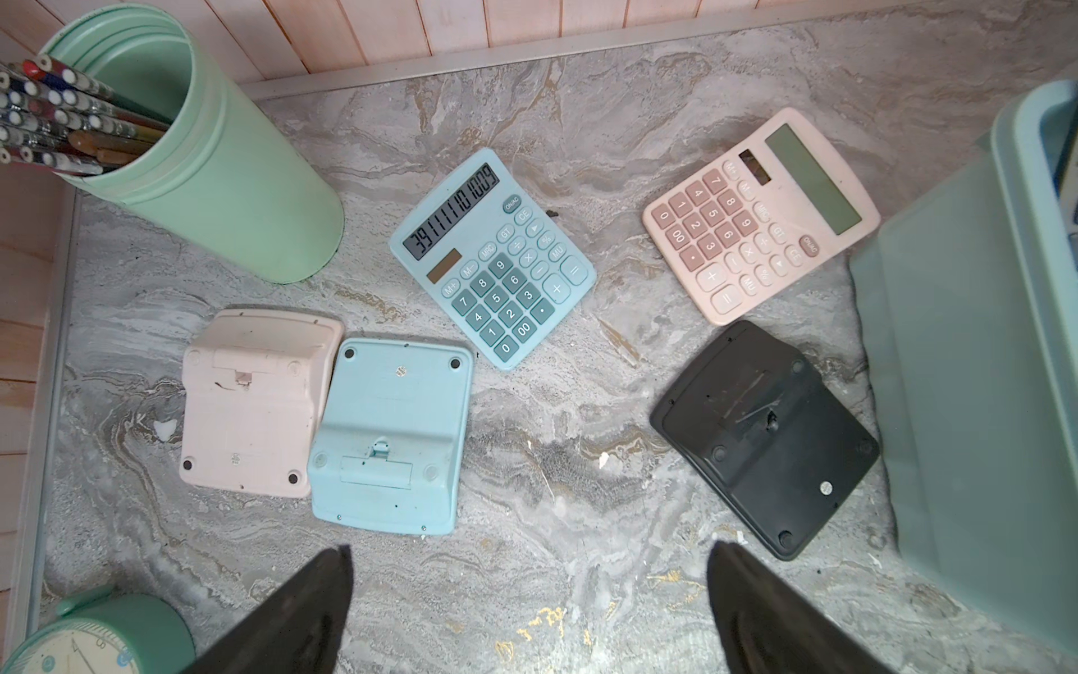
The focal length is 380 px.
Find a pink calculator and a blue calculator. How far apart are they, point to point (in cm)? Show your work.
Pink calculator: pixel (772, 209), depth ≈ 31.3 cm
Blue calculator: pixel (480, 246), depth ≈ 31.8 cm
Gap in the image plane ≈ 24.5 cm
Depth gap = 31.8 - 31.3 = 0.5 cm
Total distance = √(gap in the image plane² + depth gap²) = √(24.5² + 0.5²) = 24.5 cm
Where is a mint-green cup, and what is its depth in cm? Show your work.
Position in the image: (222, 183)
Opposite edges: (126, 208), (246, 98)
Size in pixels = √((246 - 126)² + (208 - 98)²) = 163 px
Real size ≈ 9.3 cm
Depth = focal length · real size / size in pixels = 380 · 9.3 / 163 = 21.7 cm
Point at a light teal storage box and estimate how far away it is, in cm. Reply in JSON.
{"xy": [963, 274], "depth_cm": 22.1}
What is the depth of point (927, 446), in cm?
25.2
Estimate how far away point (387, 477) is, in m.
0.28
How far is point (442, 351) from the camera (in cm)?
31.9
